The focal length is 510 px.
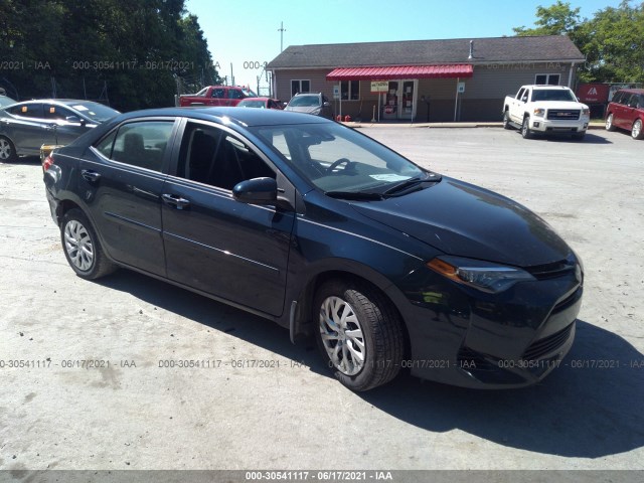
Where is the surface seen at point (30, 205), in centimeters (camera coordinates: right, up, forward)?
(-471, 58, 832)

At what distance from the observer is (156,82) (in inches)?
1298

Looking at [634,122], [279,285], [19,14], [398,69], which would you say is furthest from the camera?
[398,69]

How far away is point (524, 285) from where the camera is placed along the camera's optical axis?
2943 mm

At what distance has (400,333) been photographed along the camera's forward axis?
3.12 metres

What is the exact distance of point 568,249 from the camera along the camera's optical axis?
3516mm

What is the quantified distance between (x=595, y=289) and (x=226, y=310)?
3528 millimetres

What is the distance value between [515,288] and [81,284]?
4188 millimetres

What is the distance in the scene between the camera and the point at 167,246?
4215 millimetres

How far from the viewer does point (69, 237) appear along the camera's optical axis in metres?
5.22

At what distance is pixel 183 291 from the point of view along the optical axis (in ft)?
16.5

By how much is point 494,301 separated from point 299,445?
136cm

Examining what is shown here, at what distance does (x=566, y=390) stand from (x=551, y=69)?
96.9 ft

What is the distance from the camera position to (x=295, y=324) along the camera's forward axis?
355 cm

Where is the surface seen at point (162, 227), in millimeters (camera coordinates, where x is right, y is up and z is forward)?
(-1308, 111, 4219)

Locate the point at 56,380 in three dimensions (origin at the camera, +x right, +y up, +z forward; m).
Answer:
(-1.83, -0.96, 3.56)

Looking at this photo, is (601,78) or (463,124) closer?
(463,124)

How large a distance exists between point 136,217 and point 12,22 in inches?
973

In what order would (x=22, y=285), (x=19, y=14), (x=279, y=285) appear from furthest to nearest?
(x=19, y=14)
(x=22, y=285)
(x=279, y=285)

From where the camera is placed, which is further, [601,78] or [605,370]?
[601,78]

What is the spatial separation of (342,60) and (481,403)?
3146cm

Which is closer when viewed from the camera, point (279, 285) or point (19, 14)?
point (279, 285)

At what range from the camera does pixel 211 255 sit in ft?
12.8
